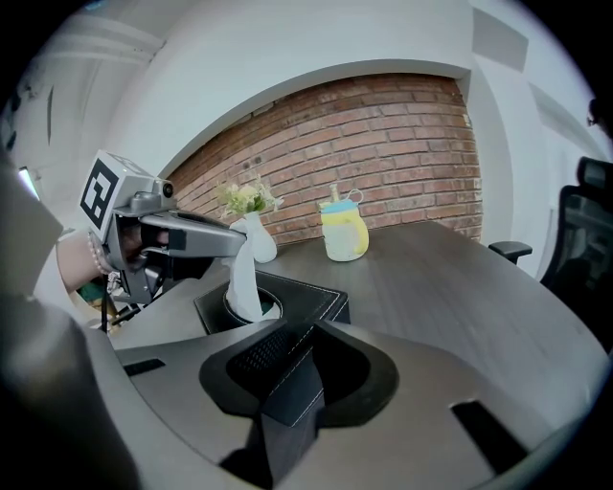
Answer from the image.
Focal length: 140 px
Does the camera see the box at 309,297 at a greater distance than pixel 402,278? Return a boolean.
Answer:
False
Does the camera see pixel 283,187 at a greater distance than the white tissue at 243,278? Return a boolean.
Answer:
True
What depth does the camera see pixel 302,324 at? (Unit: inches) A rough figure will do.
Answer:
Roughly 5 in from the viewpoint.
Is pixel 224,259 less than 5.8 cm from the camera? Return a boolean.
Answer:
False
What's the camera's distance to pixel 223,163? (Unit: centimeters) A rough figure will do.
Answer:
The camera is 66 cm from pixel 223,163.
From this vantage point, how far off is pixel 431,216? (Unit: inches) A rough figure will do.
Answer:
Roughly 21 in.
